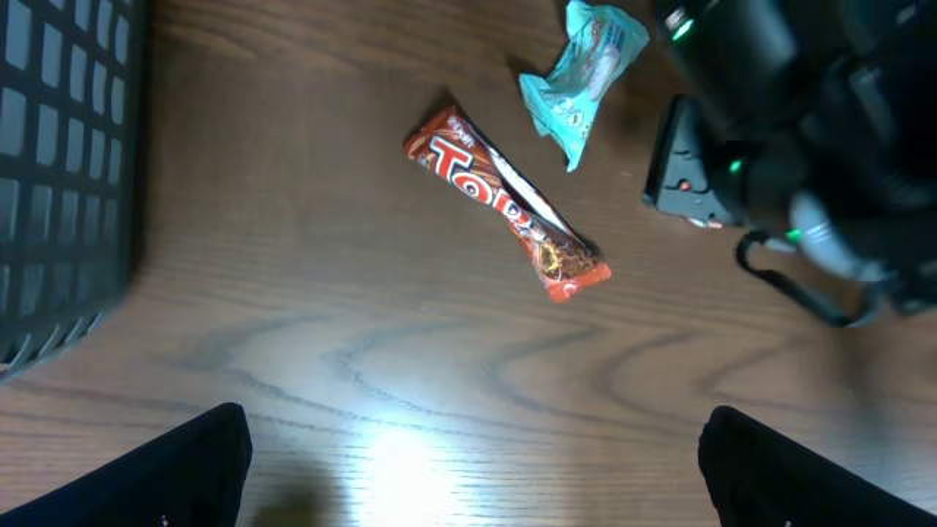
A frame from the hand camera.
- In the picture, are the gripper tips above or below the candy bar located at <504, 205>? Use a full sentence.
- The gripper tips appear below the candy bar located at <504, 205> in the picture.
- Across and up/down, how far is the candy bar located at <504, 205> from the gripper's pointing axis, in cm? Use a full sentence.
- To line the gripper up with the candy bar located at <504, 205> in its own frame, it should move 2.2 centimetres to the right and 3.7 centimetres down.
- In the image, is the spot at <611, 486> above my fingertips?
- No.
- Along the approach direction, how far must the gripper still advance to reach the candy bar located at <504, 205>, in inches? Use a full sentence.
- The gripper's remaining advance to be level with the candy bar located at <504, 205> is 9.6 inches.
